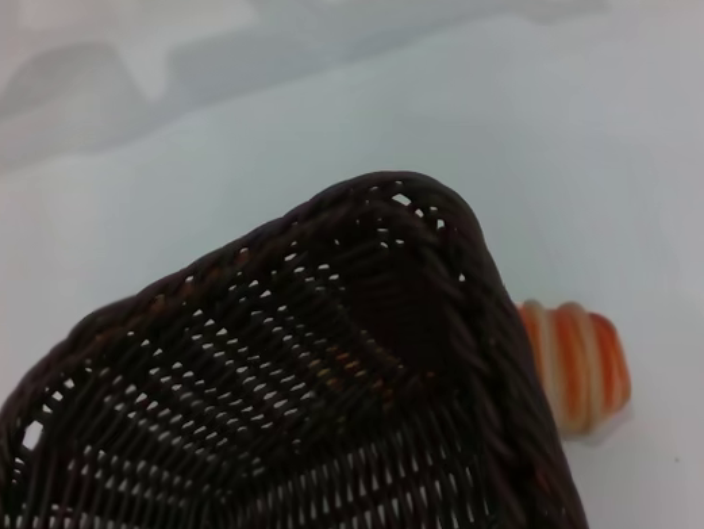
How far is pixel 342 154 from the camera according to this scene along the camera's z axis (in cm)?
53.4

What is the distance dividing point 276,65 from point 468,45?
0.14 meters

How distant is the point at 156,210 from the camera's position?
1.720ft

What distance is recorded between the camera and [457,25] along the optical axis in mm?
589

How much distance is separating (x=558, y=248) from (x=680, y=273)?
0.07 meters

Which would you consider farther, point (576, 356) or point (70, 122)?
point (70, 122)

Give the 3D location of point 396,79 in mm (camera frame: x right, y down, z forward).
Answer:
(31, -128, 565)

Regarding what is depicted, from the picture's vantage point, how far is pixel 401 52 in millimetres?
577

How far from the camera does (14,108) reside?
57.8cm

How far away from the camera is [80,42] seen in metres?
0.61

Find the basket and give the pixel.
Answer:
[326, 406]

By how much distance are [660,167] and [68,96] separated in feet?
1.32

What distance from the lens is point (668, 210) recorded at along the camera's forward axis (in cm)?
50.0

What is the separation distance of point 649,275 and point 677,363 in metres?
0.06

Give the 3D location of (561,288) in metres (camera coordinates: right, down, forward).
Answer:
(0.122, 0.014, 0.475)

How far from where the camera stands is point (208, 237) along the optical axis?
1.677 feet

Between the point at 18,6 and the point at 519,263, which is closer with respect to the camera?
the point at 519,263
